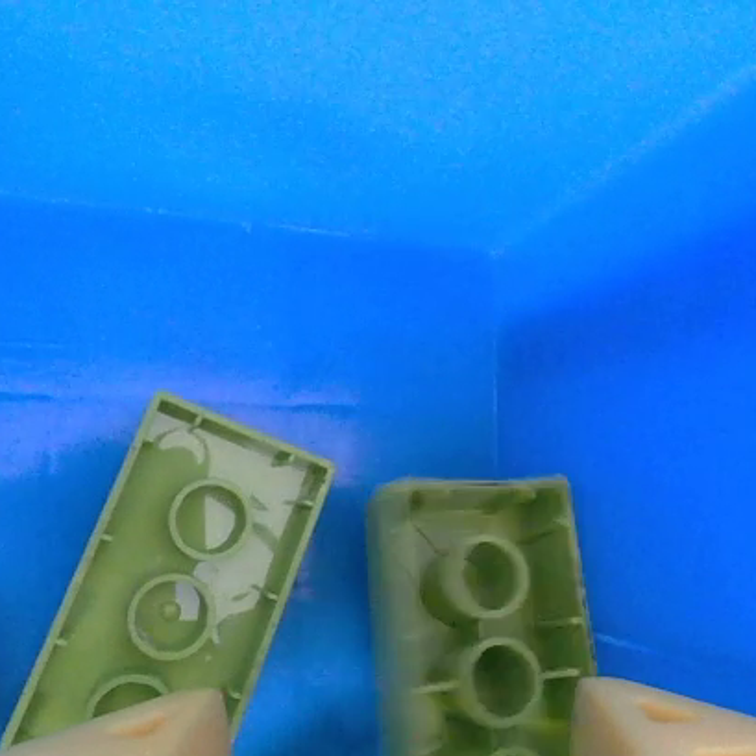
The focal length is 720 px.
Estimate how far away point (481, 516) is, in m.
0.121
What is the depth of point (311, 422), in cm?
13.2
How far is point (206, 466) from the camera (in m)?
0.116
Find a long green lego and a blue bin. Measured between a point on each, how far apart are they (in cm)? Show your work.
Long green lego: pixel (174, 601), depth ≈ 11.2 cm
Blue bin: pixel (195, 195), depth ≈ 12.0 cm
Difference in the image plane ≈ 6.6 cm
Depth difference = 12.0 - 11.2 = 0.8 cm
Total distance = √(difference in the image plane² + depth difference²) = √(6.6² + 0.8²) = 6.6 cm
